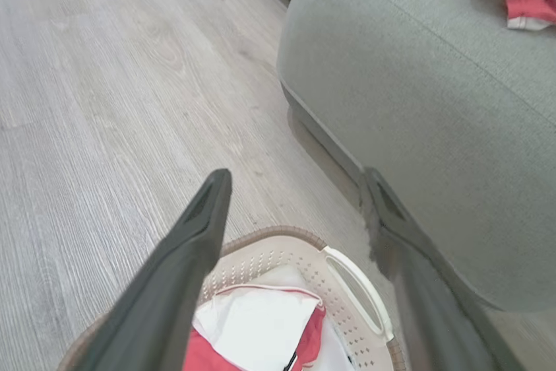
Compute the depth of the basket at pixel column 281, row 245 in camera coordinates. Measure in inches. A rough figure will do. Around 15 in.
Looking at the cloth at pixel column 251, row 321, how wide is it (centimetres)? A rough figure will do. It's about 11 cm across.
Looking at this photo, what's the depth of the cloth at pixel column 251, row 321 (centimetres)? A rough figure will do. Roughly 36 cm from the viewpoint.
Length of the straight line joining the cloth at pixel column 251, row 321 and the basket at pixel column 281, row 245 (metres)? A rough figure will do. The distance is about 0.09 m.
